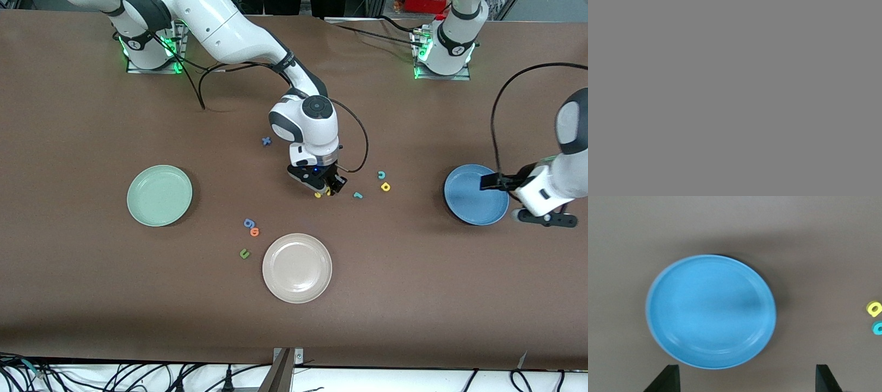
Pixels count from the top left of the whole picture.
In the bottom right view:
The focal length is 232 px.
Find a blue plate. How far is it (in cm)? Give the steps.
Pixel: (711, 311)
Edge pixels: (645, 311), (775, 311)
Size in the image = 775 - 645 = 130 px
Physical size ≈ 19.8 cm
Depth = focal length · physical size / size in the image = 232 · 19.8 / 130 = 35.3 cm
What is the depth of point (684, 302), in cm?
36.8
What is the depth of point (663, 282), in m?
0.345
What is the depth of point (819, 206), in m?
0.340
